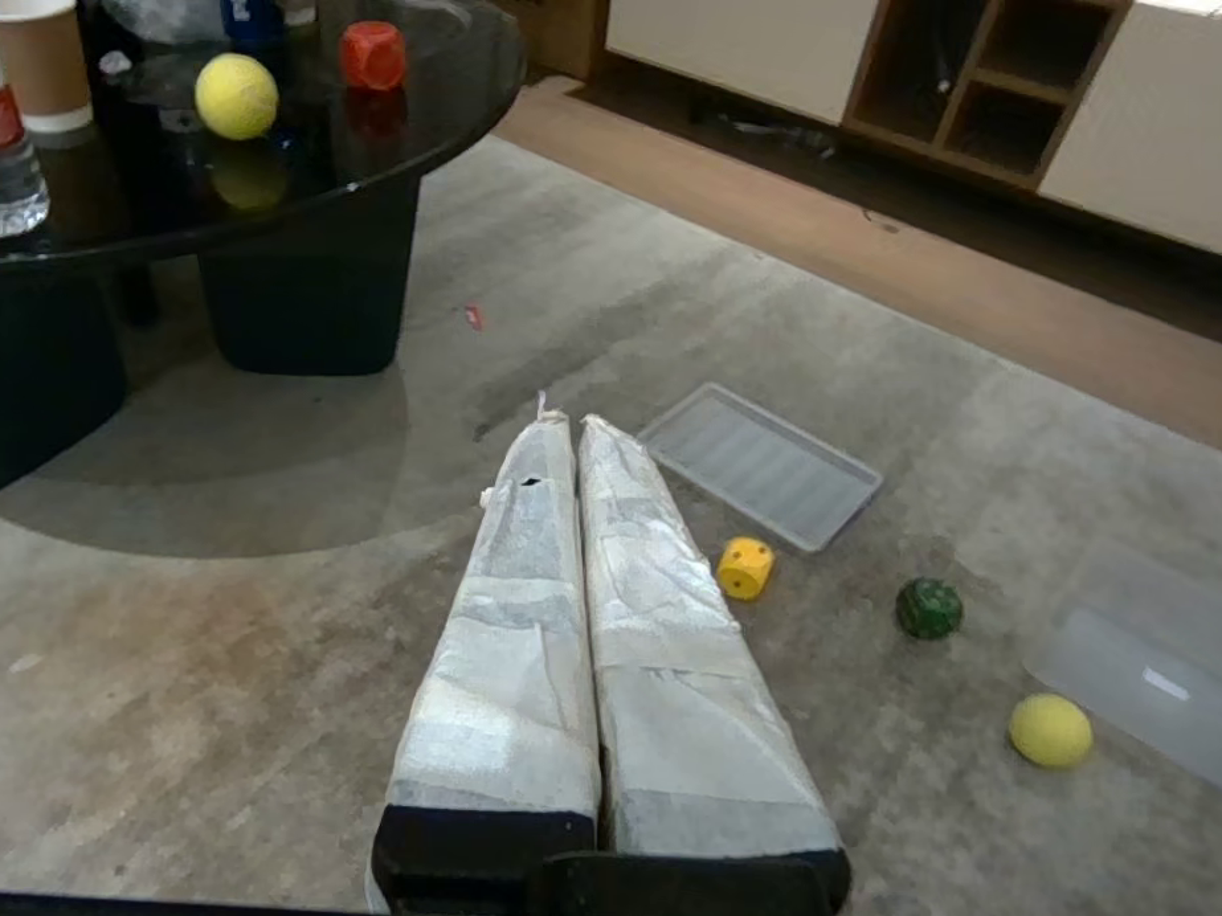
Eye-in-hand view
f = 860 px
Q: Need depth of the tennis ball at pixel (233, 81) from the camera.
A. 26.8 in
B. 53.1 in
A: A
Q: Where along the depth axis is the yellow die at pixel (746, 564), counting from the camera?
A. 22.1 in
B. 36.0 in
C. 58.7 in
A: B
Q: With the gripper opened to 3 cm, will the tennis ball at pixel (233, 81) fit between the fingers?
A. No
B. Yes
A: A
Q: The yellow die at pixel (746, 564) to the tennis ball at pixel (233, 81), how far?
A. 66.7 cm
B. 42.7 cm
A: A
